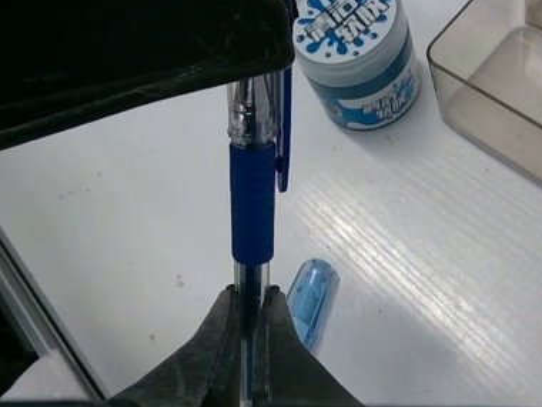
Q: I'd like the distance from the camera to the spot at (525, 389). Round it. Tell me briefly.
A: Roughly 27 cm from the viewpoint.
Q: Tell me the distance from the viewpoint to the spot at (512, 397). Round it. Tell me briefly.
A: Approximately 27 cm.
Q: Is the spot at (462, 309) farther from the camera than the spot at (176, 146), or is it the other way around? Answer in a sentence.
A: The spot at (176, 146) is the more distant one.
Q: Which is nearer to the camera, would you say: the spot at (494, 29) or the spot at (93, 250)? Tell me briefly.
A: the spot at (494, 29)
